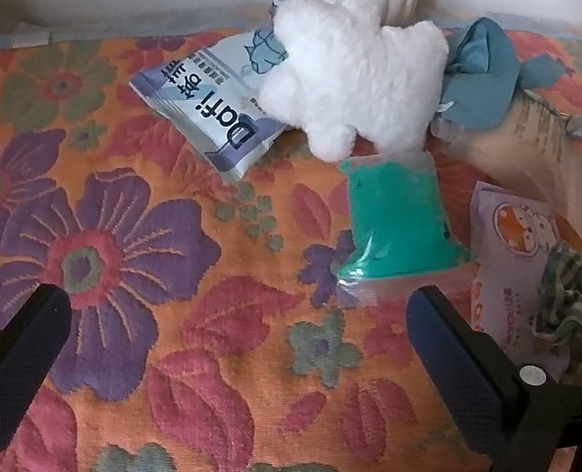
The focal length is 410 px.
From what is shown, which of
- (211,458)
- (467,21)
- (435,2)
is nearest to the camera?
(211,458)

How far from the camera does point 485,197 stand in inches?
6.65

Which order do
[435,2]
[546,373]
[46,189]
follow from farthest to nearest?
[435,2] → [46,189] → [546,373]

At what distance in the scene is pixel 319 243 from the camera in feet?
0.57

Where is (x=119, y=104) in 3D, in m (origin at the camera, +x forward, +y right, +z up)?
(0.230, -0.109, 0.082)

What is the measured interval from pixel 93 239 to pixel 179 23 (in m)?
0.23

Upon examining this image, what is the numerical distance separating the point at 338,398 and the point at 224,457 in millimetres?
43

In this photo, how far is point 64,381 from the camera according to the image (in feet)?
0.42

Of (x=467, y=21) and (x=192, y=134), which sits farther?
(x=467, y=21)

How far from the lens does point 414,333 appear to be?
0.11 metres

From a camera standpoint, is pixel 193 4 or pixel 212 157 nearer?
pixel 212 157

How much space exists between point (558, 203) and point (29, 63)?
366mm

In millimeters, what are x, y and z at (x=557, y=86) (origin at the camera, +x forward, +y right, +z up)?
(263, 224, 109)

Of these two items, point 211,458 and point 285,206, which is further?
point 285,206

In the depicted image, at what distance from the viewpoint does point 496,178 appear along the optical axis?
0.606 feet

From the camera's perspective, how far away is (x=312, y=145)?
0.611 ft

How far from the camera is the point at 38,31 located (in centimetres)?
27.1

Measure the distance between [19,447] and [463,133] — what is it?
0.23 metres

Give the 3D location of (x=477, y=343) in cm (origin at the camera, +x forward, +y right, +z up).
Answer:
(8.5, 4.3, -2.6)

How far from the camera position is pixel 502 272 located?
0.14 meters

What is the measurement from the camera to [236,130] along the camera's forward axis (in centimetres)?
18.3

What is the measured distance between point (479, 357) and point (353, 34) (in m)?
0.14

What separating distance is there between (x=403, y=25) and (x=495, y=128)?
13.1 cm
